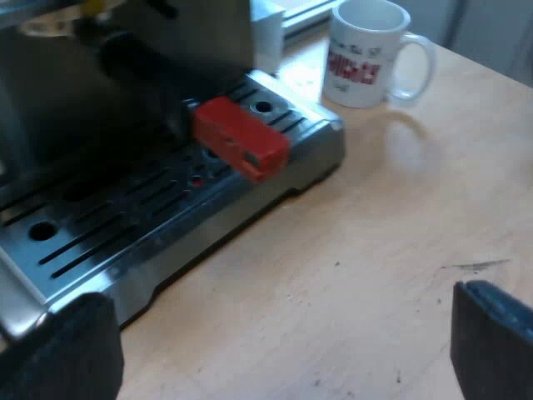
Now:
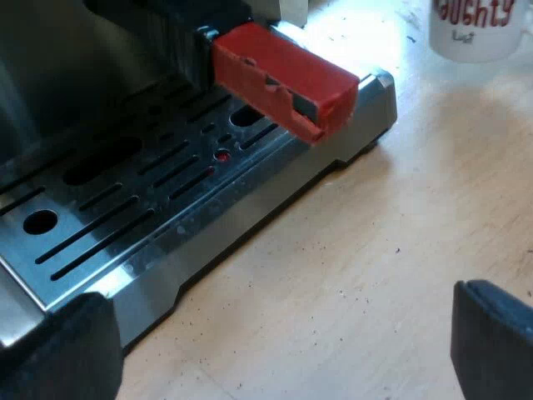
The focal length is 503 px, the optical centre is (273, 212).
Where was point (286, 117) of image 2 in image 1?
[239, 164]
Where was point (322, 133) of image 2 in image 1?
[262, 175]
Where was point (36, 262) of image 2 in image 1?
[39, 263]
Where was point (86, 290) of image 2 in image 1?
[80, 288]
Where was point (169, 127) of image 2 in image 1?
[152, 156]
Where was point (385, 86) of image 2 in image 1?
[336, 129]
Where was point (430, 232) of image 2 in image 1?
[365, 250]
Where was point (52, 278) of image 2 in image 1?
[51, 277]
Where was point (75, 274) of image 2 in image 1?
[70, 274]
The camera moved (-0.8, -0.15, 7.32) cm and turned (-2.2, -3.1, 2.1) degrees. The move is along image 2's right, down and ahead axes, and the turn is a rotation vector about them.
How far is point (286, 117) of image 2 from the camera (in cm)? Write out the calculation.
Same point in image 1: (239, 164)
Lens distortion: small
Without the rotation = (239, 164) rotated by (2.2, 3.1, -2.1) degrees = (264, 145)
Parallax in y = 145 - 117 = 28 px
Pixels from centre = 145 - 212 = -67 px
Depth = (focal length · move down - pixels from centre · move ahead) / parallax = (503 · (-0.15) - (-67) · 7.32) / 28 = (-75.45 - (-490.44)) / 28 = 414.99 / 28 = 14.8 cm
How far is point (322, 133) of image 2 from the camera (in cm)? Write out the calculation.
Same point in image 1: (262, 175)
Lens distortion: small
Without the rotation = (262, 175) rotated by (2.2, 3.1, -2.1) degrees = (288, 155)
Parallax in x = 288 - 322 = -34 px
Pixels from centre = 288 - 273 = 15 px
Depth = (focal length · move right - pixels from centre · move ahead) / parallax = (503 · (-0.8) - 15 · 7.32) / (-34) = (-402.4 - 109.8) / (-34) = -512.2 / (-34) = 15.1 cm
